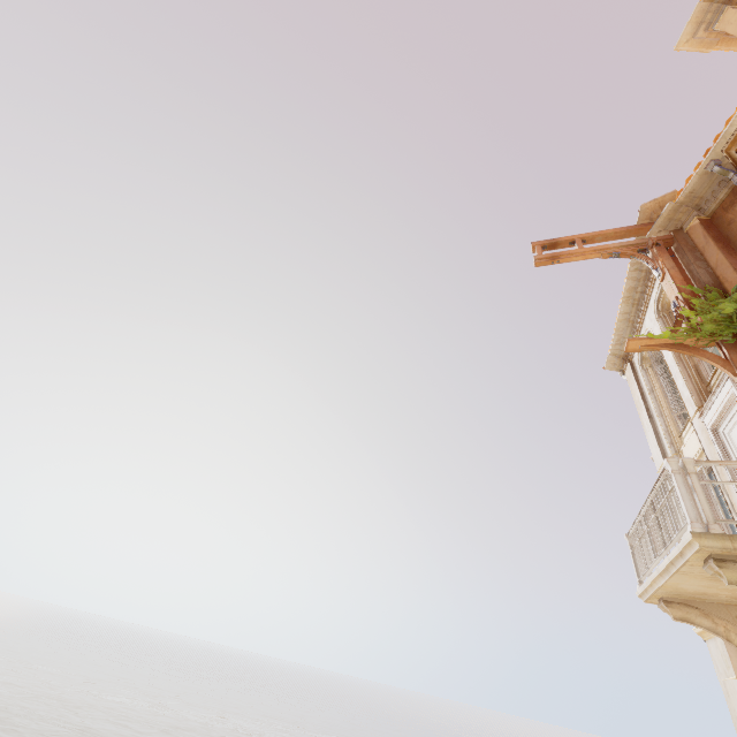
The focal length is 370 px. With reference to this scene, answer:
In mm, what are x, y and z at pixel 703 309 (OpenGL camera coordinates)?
(6653, 1179, -7328)

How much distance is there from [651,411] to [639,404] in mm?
635

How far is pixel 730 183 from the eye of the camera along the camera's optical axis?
25.8 ft

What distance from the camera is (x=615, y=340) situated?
12875 millimetres

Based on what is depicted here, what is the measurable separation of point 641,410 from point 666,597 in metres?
6.79

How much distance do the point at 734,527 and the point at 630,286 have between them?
6.78 meters

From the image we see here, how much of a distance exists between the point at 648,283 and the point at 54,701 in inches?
3424

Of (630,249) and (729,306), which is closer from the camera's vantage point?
(729,306)

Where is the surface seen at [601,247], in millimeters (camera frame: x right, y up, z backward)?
(6051, 3153, -9562)

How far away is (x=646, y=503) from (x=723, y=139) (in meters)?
7.65

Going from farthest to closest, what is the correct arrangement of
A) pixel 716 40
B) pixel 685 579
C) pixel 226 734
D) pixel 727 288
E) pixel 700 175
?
pixel 226 734 → pixel 716 40 → pixel 700 175 → pixel 727 288 → pixel 685 579

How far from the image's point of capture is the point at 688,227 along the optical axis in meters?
8.62

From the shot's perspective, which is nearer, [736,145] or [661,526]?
[661,526]

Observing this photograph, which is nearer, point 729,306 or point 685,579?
point 685,579

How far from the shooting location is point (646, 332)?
1137 centimetres

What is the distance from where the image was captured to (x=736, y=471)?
739cm

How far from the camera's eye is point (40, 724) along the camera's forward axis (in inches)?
1704

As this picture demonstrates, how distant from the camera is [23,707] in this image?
1898 inches

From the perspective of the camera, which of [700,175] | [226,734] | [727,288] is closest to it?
[727,288]

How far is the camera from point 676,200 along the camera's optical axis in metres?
8.72

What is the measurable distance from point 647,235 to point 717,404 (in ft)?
14.7

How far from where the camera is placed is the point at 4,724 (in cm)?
4050

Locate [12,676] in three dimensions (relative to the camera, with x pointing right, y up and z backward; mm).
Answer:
(-61809, -53422, -63906)
